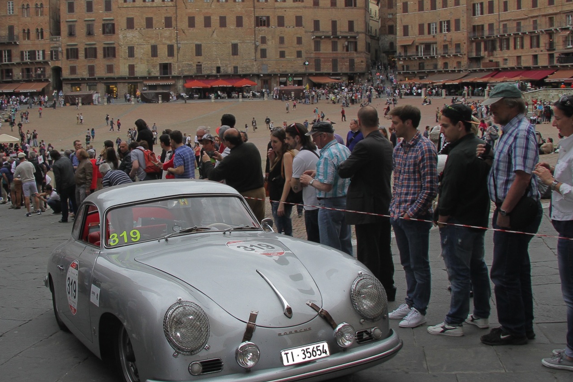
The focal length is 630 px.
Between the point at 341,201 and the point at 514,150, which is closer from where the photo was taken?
the point at 514,150

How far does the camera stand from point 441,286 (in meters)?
6.73

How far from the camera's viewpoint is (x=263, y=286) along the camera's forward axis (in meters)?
3.87

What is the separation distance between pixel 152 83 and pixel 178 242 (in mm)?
67795

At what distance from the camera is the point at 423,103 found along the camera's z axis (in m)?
53.5

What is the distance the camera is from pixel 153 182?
5.35 m

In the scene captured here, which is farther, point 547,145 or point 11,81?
point 11,81

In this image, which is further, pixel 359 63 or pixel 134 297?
pixel 359 63

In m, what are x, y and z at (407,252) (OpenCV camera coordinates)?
(1.02, 0.51, 5.58)

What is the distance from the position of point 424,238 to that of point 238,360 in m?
2.34

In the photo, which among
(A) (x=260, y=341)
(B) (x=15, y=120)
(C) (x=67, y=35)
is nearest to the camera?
(A) (x=260, y=341)

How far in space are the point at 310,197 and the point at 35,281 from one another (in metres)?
3.43

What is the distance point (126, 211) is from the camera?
4.83m

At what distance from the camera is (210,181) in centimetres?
543

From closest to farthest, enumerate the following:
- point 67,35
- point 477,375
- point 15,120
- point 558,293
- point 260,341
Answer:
point 260,341 → point 477,375 → point 558,293 → point 15,120 → point 67,35

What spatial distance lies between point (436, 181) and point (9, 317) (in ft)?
13.6

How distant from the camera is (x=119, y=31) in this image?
223 feet

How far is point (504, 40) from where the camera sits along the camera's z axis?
2469 inches

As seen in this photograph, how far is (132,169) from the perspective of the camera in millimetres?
10331

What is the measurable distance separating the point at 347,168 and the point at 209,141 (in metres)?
4.26

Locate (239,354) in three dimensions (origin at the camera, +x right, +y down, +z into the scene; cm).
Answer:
(-27, 89, 354)

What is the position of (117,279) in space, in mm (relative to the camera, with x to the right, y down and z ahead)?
(-1108, 577, 4093)

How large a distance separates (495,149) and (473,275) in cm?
106
